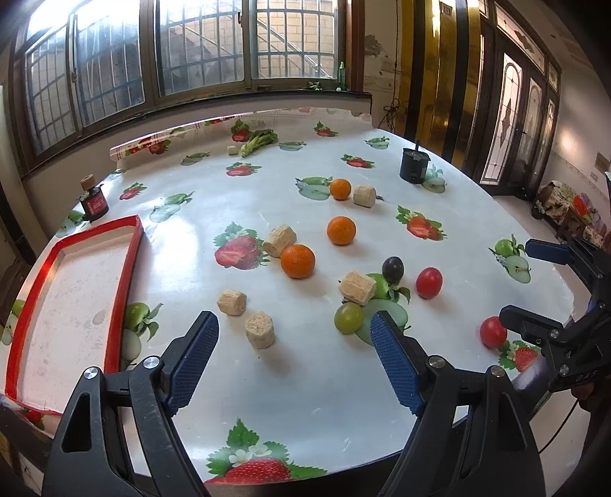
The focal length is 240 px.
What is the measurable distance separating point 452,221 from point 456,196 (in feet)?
0.314

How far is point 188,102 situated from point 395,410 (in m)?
1.548

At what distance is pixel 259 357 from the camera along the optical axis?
18.6 centimetres

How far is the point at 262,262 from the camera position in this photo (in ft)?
0.893

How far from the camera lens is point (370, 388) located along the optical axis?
161mm

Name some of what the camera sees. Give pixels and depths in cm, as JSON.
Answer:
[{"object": "red-rimmed tray", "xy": [126, 275], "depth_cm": 22.8}, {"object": "small dark bottle", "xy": [94, 200], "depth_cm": 34.6}, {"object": "black cylinder", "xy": [414, 164], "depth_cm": 41.3}, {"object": "green grape", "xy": [348, 317], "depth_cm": 19.3}, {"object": "green vegetable", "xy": [259, 140], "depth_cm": 57.7}, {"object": "dark grape", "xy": [393, 267], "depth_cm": 23.5}]

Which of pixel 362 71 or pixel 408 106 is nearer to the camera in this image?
pixel 362 71

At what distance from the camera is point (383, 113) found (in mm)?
1337

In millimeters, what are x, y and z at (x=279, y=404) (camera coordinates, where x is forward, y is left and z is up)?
(155, 11, -119)

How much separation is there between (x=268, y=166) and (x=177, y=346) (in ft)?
1.519

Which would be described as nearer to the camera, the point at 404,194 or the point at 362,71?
the point at 404,194

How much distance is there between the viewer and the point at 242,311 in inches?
8.52

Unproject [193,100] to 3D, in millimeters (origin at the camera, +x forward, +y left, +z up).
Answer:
(1142, 622, 929)

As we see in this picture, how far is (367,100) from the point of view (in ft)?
4.190

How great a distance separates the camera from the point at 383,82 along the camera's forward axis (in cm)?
119.3

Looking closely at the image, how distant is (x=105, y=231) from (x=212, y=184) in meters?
0.225

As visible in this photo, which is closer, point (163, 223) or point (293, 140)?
point (163, 223)

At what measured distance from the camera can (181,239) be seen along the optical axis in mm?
306
